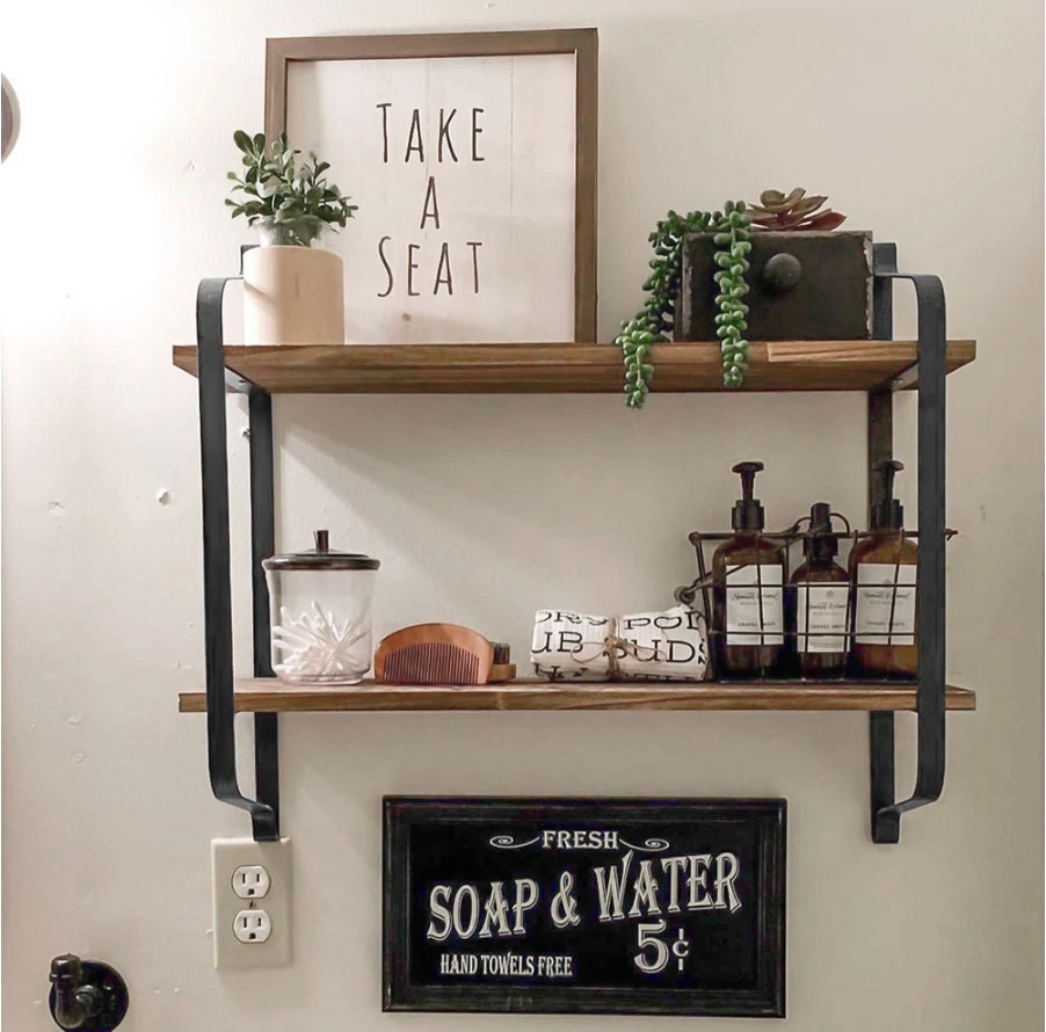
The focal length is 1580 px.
At its longest, the wooden comb at (x=437, y=656) measures roughly eleven centimetres.
Based on the photo, the length of the amber glass soap dispenser at (x=885, y=588) is estimated at eighteen centimetres.
The glass jar with lid at (x=321, y=615) is roughly nine centimetres across.
